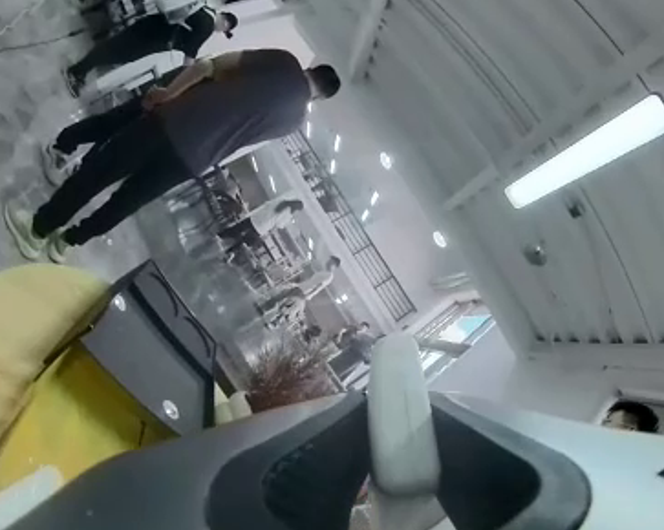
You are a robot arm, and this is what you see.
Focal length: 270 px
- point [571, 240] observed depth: 4.9 ft
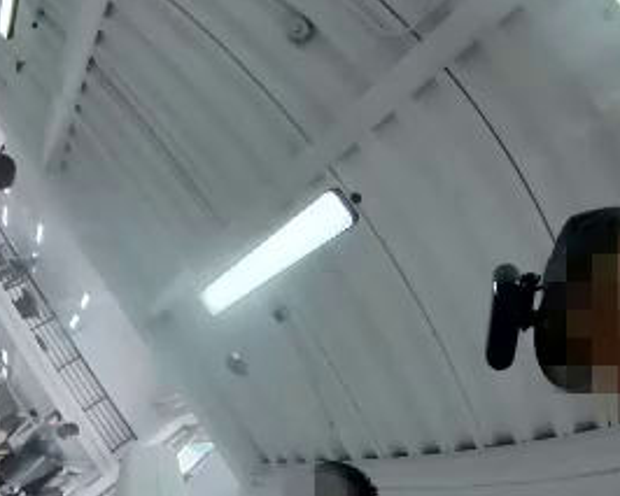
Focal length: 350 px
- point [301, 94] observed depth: 5.9 ft
